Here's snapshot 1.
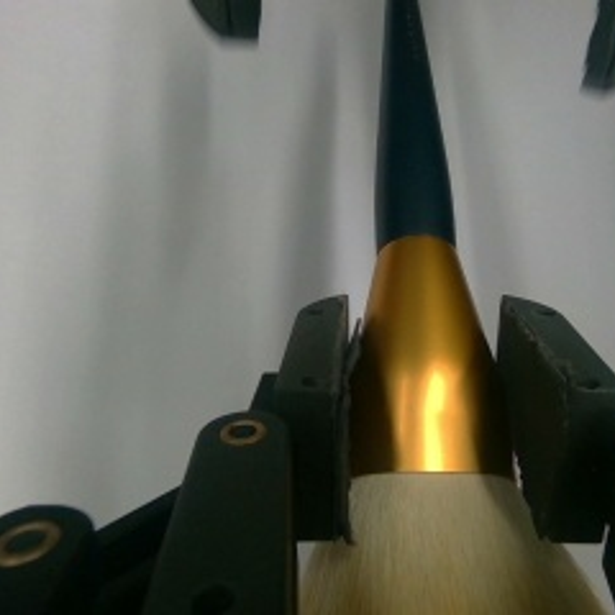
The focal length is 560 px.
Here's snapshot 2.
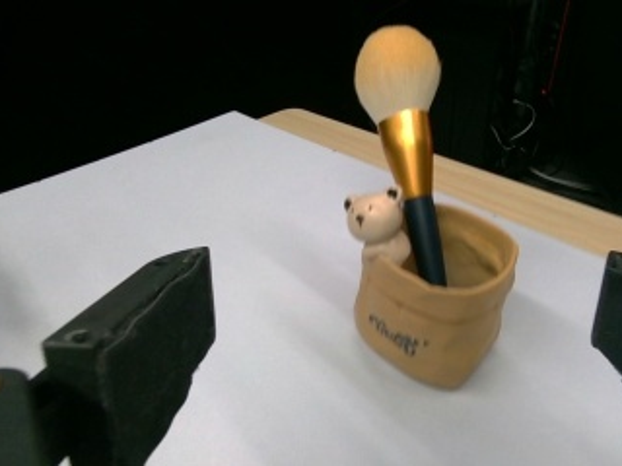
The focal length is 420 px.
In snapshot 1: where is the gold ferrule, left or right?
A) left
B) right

B

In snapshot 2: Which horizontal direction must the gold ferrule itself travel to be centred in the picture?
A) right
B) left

B

